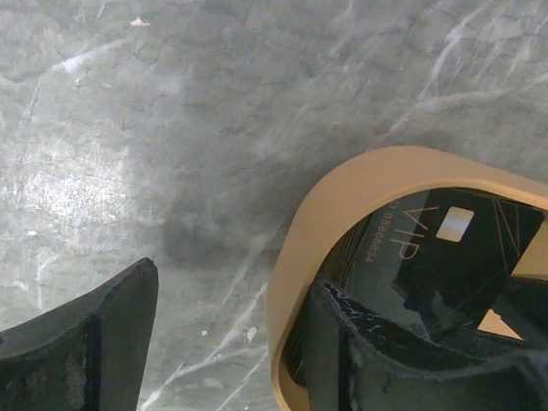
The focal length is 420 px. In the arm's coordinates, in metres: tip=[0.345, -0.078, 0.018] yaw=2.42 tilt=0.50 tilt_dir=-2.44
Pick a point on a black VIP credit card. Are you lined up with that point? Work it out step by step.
Black VIP credit card: pixel (424, 261)
Spot straight below the gripper: (224, 249)
Error right in the picture ~ 0.064 m
Error up in the picture ~ 0.009 m, ignoring height (the point only appears below the landing spot because of the viewpoint)
Picture right, in the arm's axes = (cos(yaw), sin(yaw)) = (cos(2.42), sin(2.42)) = (-0.751, 0.661)
Picture up, in the arm's axes = (-sin(yaw), cos(yaw)) = (-0.661, -0.751)
Move = error right * picture right + error up * picture up = 0.064 * (-0.751, 0.661) + 0.009 * (-0.661, -0.751) = (-0.054, 0.036) m
New position = tip + move = (0.345, -0.078) + (-0.054, 0.036) = (0.291, -0.042) m
Distance to move = sqrt((-0.054)**2 + 0.036**2) = 0.065 m
Lined up (within 0.02 m)? 0.065 >= 0.02, so no
